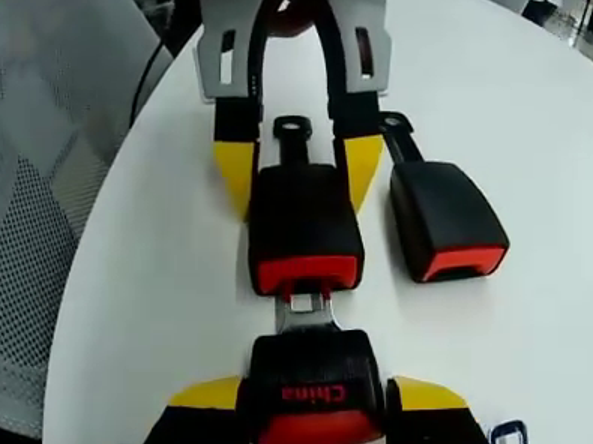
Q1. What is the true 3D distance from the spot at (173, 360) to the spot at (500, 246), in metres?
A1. 0.168 m

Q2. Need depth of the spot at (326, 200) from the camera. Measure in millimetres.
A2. 154 mm

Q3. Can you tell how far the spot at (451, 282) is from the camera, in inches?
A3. 6.2 in

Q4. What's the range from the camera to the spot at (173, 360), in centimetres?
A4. 12.9 cm

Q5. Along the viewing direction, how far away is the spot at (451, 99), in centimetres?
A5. 29.6 cm

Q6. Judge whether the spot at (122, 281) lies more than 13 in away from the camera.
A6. no

